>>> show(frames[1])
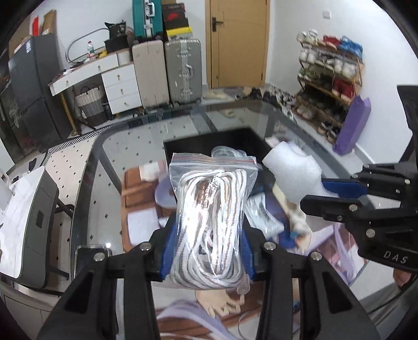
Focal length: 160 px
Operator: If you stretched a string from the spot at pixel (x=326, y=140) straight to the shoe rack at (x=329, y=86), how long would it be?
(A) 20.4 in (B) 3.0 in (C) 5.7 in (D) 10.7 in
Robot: A
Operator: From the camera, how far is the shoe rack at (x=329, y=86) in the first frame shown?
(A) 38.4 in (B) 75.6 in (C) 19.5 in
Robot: A
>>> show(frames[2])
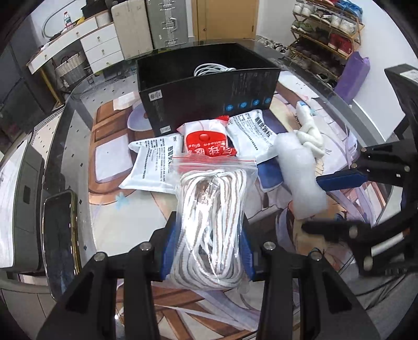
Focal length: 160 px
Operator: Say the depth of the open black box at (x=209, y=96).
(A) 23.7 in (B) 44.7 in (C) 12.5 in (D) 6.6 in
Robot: D
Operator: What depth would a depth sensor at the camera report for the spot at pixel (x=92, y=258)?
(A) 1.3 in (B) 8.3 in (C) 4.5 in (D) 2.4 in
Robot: D
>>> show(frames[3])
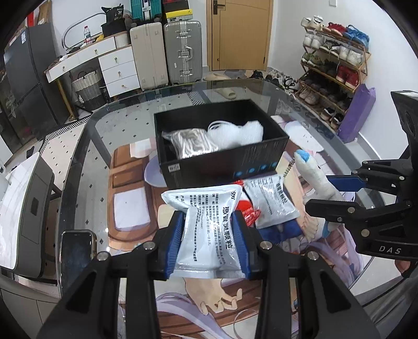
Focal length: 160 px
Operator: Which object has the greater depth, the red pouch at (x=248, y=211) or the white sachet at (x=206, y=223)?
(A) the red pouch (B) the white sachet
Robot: A
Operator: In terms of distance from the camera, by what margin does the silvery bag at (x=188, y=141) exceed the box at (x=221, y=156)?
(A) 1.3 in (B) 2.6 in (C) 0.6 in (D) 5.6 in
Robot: A
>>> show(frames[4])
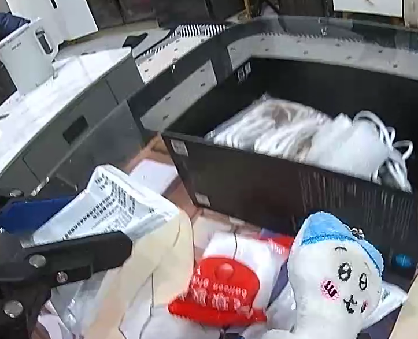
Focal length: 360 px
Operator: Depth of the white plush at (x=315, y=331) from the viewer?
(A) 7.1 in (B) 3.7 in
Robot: B
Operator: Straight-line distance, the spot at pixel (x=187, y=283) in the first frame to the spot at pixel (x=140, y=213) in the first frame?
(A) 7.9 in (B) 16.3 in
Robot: A
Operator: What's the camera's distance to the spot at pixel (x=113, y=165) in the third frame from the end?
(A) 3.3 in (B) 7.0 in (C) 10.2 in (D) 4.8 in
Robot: B
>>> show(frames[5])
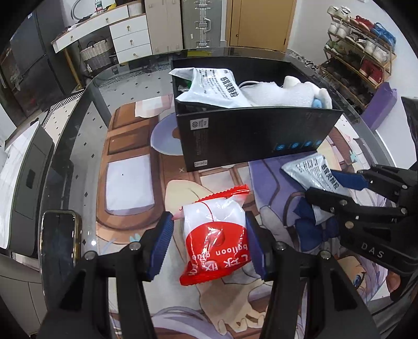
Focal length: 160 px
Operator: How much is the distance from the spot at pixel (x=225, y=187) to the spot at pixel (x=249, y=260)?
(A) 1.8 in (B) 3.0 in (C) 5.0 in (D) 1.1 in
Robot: B
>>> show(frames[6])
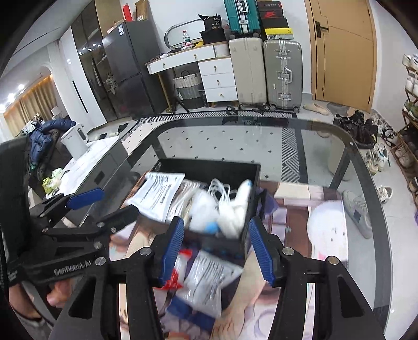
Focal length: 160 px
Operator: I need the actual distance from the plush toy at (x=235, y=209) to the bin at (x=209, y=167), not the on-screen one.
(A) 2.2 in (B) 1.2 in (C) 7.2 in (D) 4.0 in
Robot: D
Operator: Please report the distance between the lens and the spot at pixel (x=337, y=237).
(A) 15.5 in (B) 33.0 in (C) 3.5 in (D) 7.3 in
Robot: D
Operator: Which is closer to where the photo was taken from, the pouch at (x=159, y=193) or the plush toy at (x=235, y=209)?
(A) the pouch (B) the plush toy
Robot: B
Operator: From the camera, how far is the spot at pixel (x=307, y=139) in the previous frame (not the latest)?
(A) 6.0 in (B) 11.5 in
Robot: A
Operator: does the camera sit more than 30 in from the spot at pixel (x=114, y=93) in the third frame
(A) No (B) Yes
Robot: B
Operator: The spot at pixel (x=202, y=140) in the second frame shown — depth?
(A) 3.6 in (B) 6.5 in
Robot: B
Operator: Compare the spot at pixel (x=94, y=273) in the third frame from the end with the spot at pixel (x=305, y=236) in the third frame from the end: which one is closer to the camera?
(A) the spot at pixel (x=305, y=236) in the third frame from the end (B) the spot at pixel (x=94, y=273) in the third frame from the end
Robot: A
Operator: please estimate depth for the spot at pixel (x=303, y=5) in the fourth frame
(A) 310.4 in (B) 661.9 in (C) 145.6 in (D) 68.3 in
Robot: D
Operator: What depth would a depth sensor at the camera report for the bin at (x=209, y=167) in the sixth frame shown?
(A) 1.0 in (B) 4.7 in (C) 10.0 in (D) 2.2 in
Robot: C
